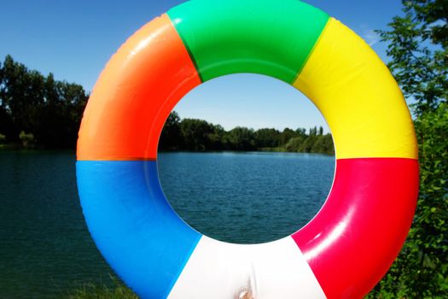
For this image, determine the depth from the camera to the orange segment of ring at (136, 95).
0.733 metres
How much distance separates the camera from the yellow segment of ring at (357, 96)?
0.733 metres
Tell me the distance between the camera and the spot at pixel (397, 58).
0.825 metres
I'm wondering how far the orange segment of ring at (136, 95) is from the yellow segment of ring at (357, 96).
0.337 metres
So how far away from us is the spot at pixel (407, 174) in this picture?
0.731 metres
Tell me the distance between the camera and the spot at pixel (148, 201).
0.734 metres
